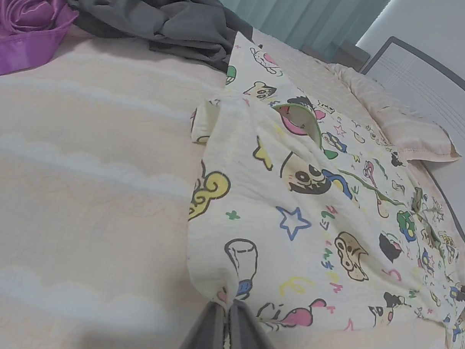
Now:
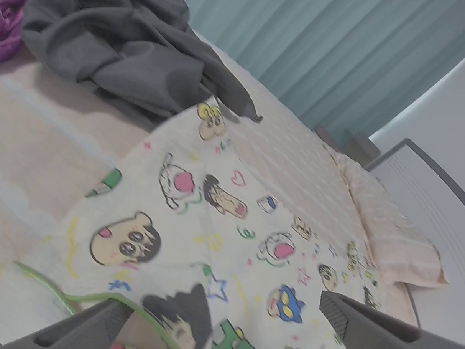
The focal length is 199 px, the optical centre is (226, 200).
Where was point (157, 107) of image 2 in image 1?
[211, 44]
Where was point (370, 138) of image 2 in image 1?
[357, 44]
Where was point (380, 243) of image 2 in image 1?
[391, 128]
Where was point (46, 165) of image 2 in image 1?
[163, 89]
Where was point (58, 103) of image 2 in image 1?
[134, 58]
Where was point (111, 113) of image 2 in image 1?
[173, 58]
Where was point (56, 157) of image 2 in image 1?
[165, 84]
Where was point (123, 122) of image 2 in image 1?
[185, 61]
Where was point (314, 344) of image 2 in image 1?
[368, 179]
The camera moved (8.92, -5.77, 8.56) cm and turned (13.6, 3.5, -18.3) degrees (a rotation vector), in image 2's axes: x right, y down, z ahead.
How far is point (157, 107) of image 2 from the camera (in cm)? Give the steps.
Same point in image 1: (211, 44)
Lens distortion: too large to triangulate
Depth by eye ≈ 17.7 cm
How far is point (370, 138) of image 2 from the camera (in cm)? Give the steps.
Same point in image 1: (357, 44)
Lens distortion: too large to triangulate
Depth by eye ≈ 130.6 cm
